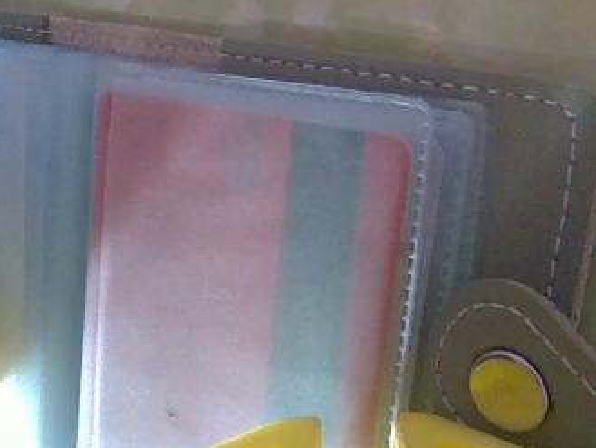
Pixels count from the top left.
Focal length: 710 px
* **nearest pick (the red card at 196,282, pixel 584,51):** pixel 584,51
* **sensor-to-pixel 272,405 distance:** 11.3 cm
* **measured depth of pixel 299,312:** 10.8 cm
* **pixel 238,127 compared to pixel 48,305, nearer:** pixel 238,127
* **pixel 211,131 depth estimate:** 11.1 cm
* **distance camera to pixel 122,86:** 12.0 cm
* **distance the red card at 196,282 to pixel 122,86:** 3.5 cm
